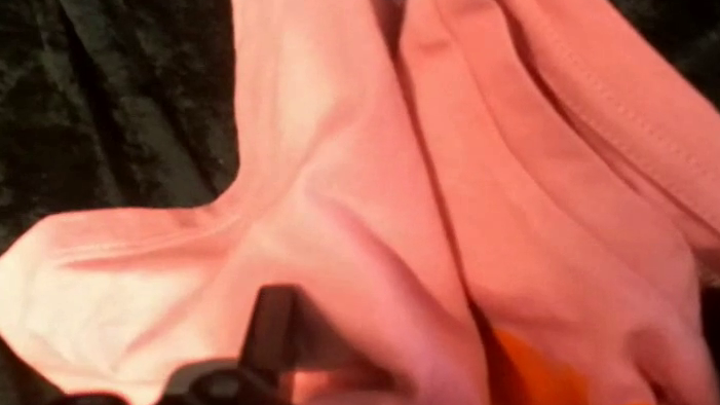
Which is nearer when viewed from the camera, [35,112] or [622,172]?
[622,172]

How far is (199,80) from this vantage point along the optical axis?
0.738 feet

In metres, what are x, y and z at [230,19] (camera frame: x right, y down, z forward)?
(-0.037, -0.053, 0.217)

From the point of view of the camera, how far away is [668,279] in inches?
5.91

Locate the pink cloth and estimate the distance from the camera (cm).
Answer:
(334, 152), 15.6 cm

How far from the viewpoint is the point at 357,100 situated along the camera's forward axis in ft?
0.518

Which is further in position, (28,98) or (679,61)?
(28,98)

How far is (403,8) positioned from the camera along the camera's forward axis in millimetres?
175

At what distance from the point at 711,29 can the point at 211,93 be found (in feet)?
0.446

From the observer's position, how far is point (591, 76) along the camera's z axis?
0.508 feet

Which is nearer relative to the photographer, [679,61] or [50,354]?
[679,61]

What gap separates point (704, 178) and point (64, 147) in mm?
192

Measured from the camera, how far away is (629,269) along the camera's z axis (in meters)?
0.150

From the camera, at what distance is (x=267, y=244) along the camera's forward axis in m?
0.161

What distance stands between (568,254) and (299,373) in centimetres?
6.1

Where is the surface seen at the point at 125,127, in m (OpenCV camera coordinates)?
(-0.073, -0.023, 0.236)

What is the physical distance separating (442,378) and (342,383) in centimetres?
2.1

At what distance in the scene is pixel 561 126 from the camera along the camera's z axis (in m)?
0.155
